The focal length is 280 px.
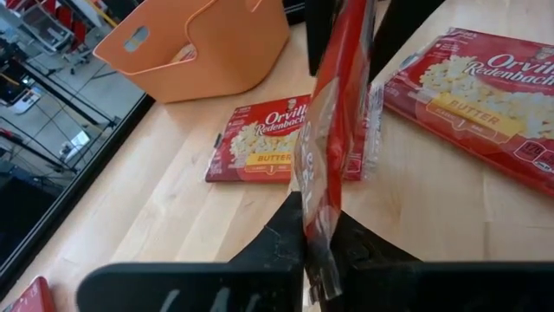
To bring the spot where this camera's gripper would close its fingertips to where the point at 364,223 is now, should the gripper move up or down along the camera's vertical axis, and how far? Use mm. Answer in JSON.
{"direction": "down", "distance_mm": 27}

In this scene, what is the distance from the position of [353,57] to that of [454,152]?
16.3cm

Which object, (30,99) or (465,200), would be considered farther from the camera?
(30,99)

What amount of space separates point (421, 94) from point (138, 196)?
0.335 metres

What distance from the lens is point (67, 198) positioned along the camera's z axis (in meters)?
0.411

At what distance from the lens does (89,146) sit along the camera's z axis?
8.459 ft

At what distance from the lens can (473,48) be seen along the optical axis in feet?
0.756

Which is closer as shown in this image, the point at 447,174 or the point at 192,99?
the point at 447,174

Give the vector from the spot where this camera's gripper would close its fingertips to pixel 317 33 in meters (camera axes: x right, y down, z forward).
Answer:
(0.007, -0.074, 0.013)

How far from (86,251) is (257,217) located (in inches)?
9.21

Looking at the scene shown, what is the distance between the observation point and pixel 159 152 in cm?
39.6

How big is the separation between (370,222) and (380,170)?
0.045 meters

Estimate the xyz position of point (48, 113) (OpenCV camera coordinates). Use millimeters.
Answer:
(-2309, -449, 2780)

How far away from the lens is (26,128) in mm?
2631

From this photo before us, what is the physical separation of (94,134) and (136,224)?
2.840 meters

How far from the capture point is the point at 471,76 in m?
0.213

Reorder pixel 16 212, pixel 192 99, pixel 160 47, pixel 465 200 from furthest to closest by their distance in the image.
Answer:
pixel 16 212, pixel 160 47, pixel 192 99, pixel 465 200

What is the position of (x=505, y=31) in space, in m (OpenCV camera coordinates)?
(0.203, -0.114, 0.249)

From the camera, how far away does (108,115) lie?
288.5cm

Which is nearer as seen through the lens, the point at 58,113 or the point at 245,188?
the point at 245,188

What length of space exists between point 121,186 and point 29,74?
2.757m

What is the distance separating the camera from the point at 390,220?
0.193 m

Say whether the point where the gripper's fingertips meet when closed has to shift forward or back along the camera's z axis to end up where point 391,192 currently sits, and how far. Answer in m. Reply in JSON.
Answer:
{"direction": "forward", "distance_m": 0.096}

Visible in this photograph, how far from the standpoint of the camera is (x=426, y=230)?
0.178 meters

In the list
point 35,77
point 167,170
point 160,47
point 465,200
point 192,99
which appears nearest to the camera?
point 465,200

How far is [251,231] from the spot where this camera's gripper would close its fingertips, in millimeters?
141

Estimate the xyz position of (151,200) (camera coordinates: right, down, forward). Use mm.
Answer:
(-153, 50, 334)
